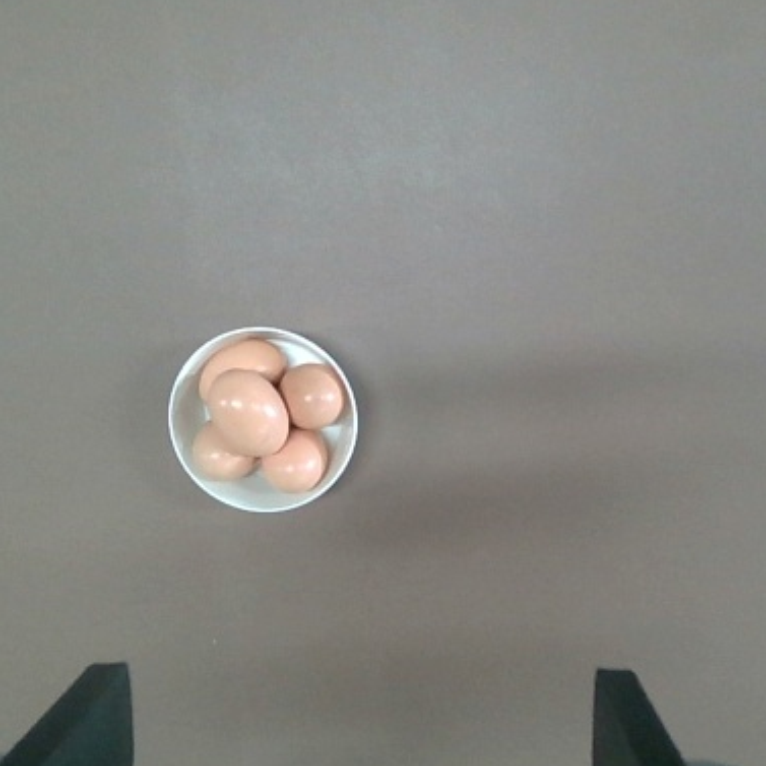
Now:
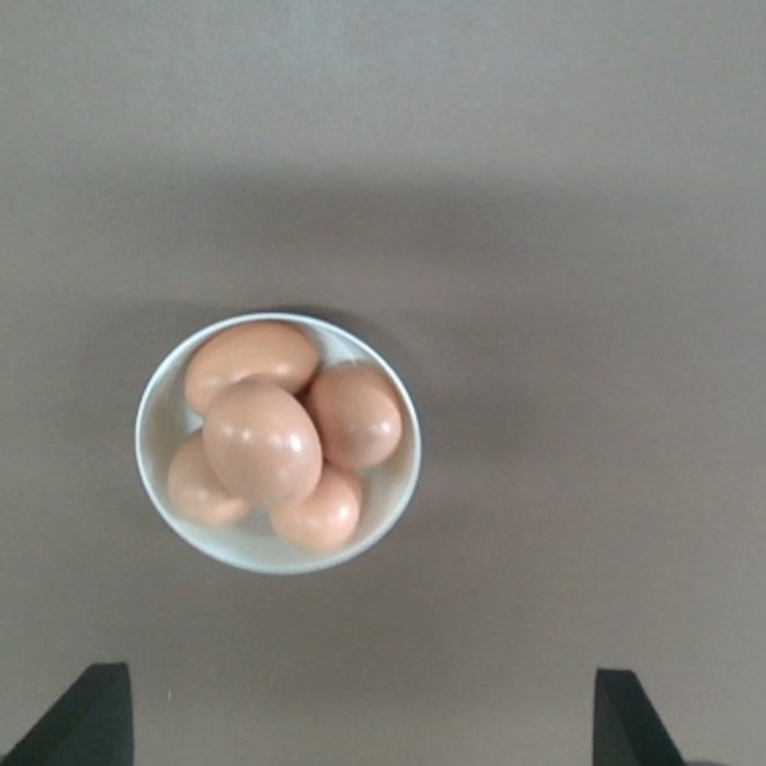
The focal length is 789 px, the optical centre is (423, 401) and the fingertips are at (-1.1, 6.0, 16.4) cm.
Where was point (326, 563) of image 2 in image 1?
[304, 502]
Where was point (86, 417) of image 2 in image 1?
[138, 425]
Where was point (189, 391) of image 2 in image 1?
[202, 388]
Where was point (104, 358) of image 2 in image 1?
[149, 380]
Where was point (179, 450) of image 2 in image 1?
[199, 432]
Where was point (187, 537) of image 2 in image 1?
[207, 490]
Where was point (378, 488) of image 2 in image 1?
[336, 446]
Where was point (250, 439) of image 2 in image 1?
[238, 407]
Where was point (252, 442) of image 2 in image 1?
[239, 409]
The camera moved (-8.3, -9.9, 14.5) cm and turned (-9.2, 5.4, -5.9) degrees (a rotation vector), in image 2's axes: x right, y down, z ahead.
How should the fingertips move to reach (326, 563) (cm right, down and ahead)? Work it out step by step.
Same point in image 1: (304, 502)
Lens distortion: small
Corrected for the turn = (304, 502) rotated by (9.2, -5.4, 5.9) degrees = (224, 359)
Parallax in y = 359 - 563 = -204 px
Pixels from centre = 359 - 401 = -42 px
Depth = (focal length * move down - pixels from centre * move ahead) / parallax = (789 * (-9.9) - (-42) * 14.5) / (-204) = (-7811.1 - (-609)) / (-204) = -7202.1 / (-204) = 35.3 cm
Right of the camera = (x - centre x) * depth / focal length = (326 - 423) * 35.3 / 789 = -4.3 cm
Down from the camera = (y - centre y) * depth / focal length = (563 - 401) * 35.3 / 789 = 7.2 cm
Offset = (right, down, depth) - fingertips = (-4.3, 7.2, 35.3) - (-1.1, 6.0, 16.4) = (-3.2, 1.2, 18.9) cm
Would the fingertips close on that exact spot? no
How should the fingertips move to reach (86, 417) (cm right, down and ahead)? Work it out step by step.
Same point in image 1: (138, 425)
Lens distortion: small
Corrected for the turn = (138, 425) rotated by (9.2, -5.4, 5.9) degrees = (53, 261)
Parallax in y = 261 - 417 = -156 px
Pixels from centre = 261 - 401 = -140 px
Depth = (focal length * move down - pixels from centre * move ahead) / parallax = (789 * (-9.9) - (-140) * 14.5) / (-156) = (-7811.1 - (-2030)) / (-156) = -5781.1 / (-156) = 37.1 cm
Right of the camera: about -16.0 cm
Down from the camera: about 0.8 cm
Offset = (right, down, depth) - fingertips = (-16.0, 0.8, 37.1) - (-1.1, 6.0, 16.4) = (-14.9, -5.2, 20.7) cm
Would the fingertips close on that exact spot? no
